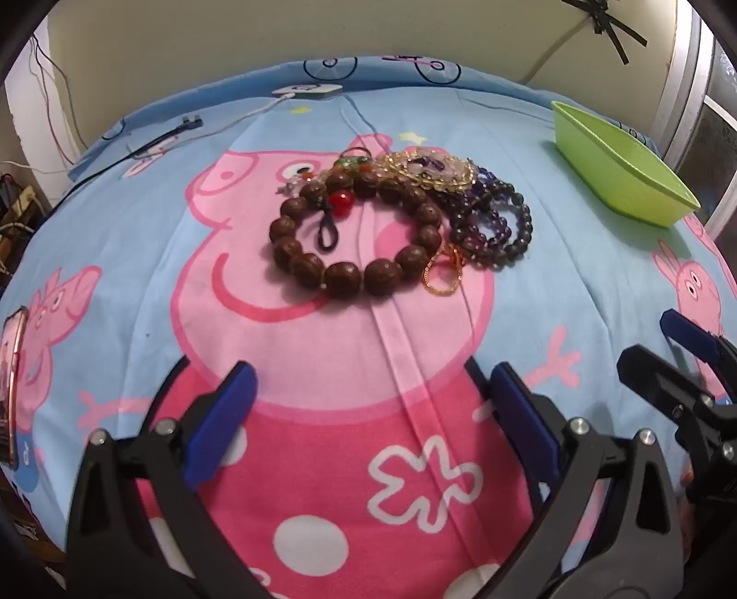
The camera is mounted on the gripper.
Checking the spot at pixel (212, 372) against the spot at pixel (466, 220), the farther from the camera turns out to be the spot at pixel (466, 220).
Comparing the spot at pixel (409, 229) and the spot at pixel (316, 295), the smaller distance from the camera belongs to the spot at pixel (316, 295).
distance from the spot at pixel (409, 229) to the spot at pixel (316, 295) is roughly 0.065 m
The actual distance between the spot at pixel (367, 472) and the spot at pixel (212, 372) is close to 0.078 m.
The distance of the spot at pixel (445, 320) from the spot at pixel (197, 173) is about 0.237 m.
